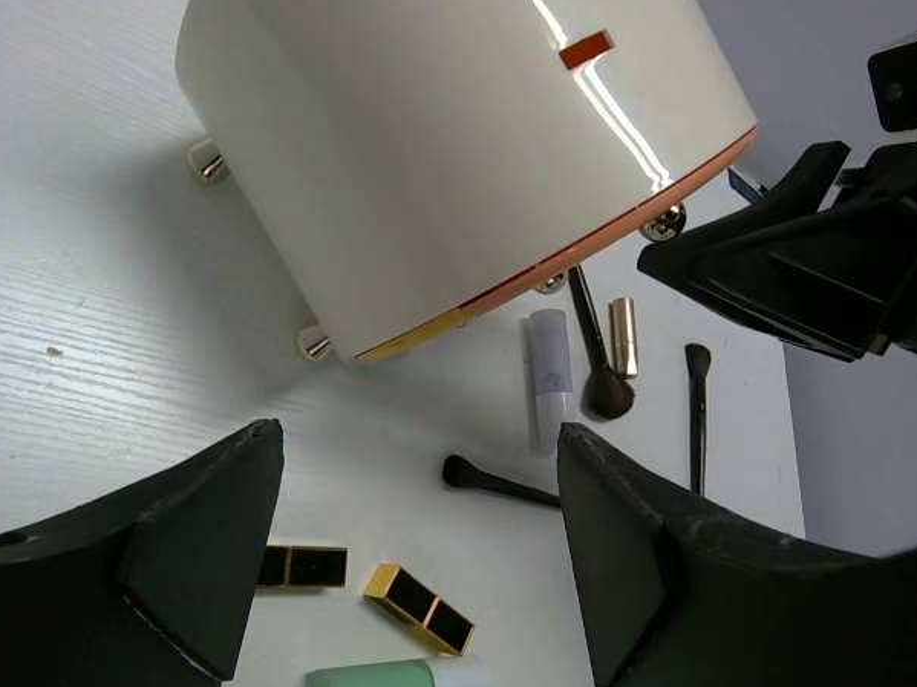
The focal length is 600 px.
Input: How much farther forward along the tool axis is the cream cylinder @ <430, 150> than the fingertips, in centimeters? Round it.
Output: 12 cm
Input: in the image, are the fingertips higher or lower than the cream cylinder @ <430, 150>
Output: lower
